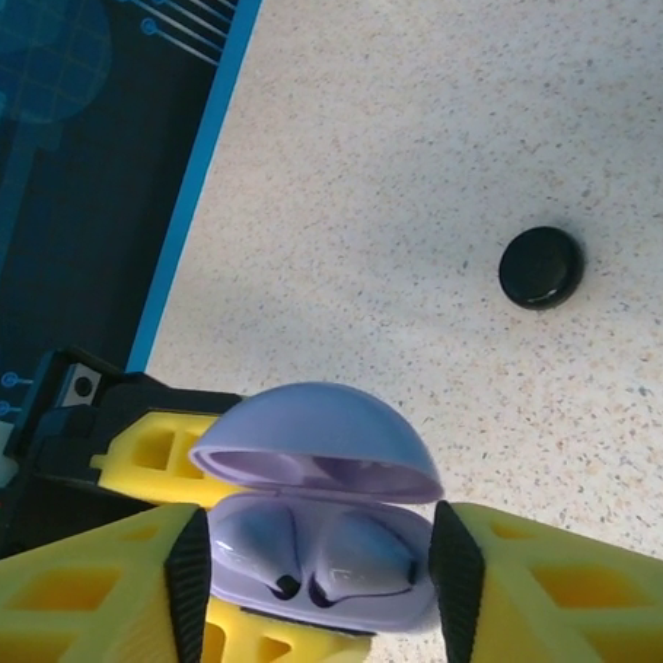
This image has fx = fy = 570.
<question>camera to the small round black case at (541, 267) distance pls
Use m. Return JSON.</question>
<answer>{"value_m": 0.323}</answer>
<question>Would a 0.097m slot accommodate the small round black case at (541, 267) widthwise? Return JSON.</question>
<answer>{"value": true}</answer>
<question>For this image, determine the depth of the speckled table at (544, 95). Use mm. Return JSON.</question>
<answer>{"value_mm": 363}</answer>
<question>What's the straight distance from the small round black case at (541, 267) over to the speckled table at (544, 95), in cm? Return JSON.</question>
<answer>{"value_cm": 12.2}</answer>
